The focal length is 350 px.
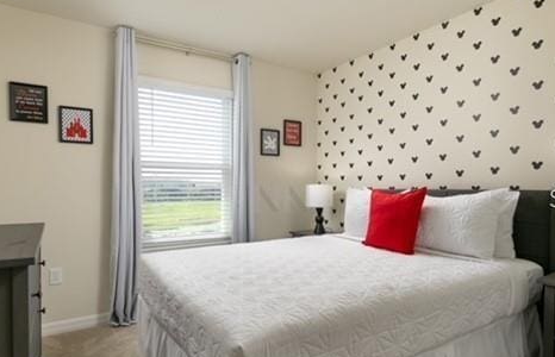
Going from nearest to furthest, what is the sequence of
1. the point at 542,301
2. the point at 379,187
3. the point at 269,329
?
the point at 269,329
the point at 542,301
the point at 379,187

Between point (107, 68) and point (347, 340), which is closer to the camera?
point (347, 340)

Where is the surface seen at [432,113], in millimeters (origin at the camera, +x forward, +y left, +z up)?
(2911, -1290, 532)

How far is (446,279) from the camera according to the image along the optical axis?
170 cm

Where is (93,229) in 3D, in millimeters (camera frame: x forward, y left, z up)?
(2907, 1533, -428)

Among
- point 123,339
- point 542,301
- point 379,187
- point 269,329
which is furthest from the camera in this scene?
point 379,187

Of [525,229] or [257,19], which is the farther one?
[257,19]

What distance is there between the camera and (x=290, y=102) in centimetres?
401

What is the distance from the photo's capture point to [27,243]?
1117 mm

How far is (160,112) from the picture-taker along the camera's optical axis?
128 inches

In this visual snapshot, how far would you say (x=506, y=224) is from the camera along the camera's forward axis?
220 cm

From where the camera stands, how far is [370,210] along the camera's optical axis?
2742 millimetres

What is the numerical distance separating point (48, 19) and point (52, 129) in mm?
836

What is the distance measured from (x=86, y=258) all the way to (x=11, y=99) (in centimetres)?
133

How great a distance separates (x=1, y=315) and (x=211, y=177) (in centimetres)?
269

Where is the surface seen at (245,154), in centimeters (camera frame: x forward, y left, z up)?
(352, 31, 24)

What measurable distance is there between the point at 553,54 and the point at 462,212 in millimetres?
1145

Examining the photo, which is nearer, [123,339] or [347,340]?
[347,340]

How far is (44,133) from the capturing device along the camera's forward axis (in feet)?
9.02

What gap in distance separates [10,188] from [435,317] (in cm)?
297

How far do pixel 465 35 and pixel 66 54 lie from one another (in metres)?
3.11

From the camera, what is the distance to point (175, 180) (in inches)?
131

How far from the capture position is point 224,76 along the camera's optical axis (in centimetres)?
358
